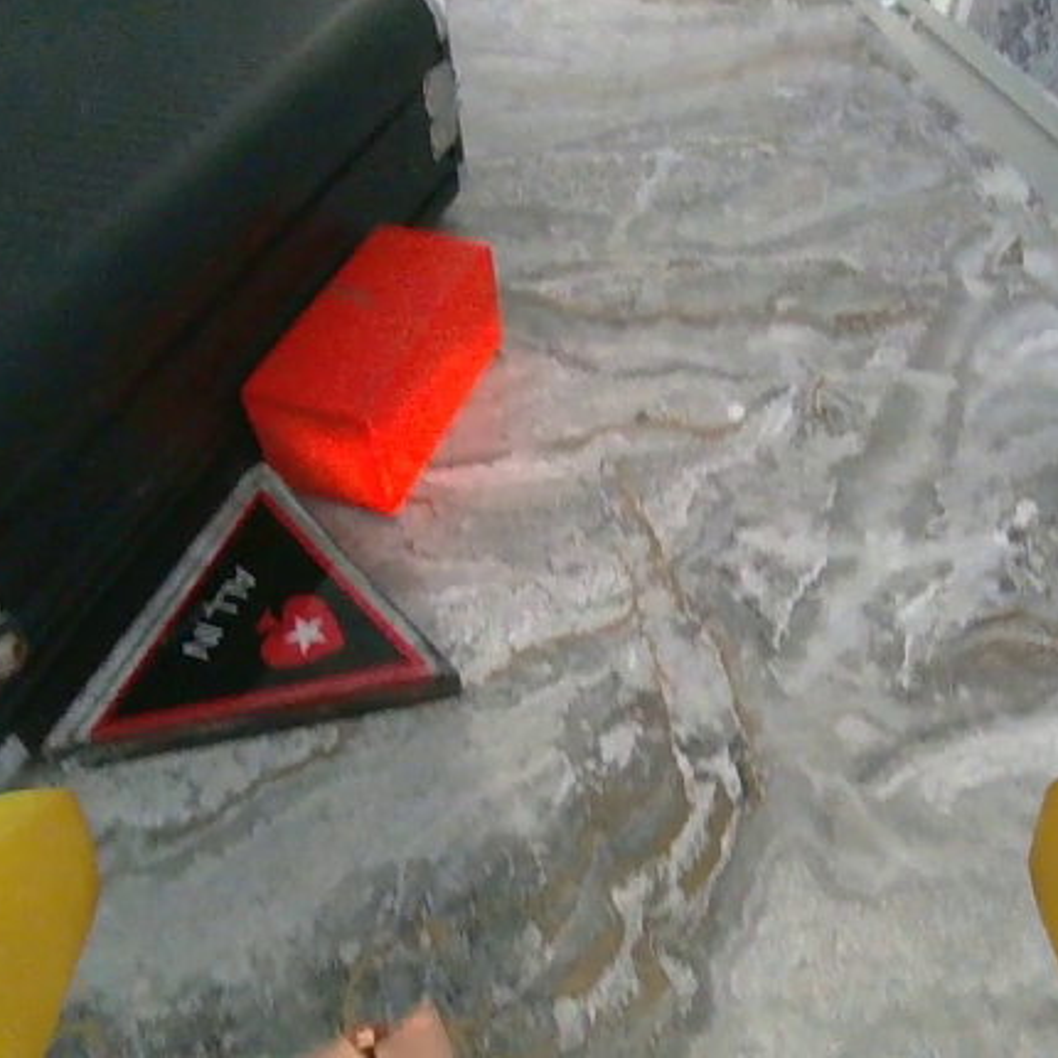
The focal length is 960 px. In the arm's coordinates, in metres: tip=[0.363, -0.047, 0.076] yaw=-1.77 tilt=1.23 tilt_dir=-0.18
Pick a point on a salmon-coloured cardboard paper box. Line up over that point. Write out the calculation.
Salmon-coloured cardboard paper box: at (362, 387)
Where the gripper would land: (592, 1020)
Error right in the image: about -0.040 m
Error up in the image: about 0.104 m
Image right, in the arm's axes = (cos(yaw), sin(yaw)) = (cos(-1.77), sin(-1.77)) = (-0.198, -0.980)
Image up, in the arm's axes = (-sin(yaw), cos(yaw)) = (0.980, -0.198)
Move = error right * image right + error up * image up = -0.040 * (-0.198, -0.980) + 0.104 * (0.980, -0.198) = (0.110, 0.019) m
New position = tip + move = (0.363, -0.047) + (0.110, 0.019) = (0.473, -0.028) m
Distance to move = sqrt(0.110^2 + 0.019^2) = 0.112 m
Lined up before the move (within 0.02 m)? 0.112 >= 0.02, so no
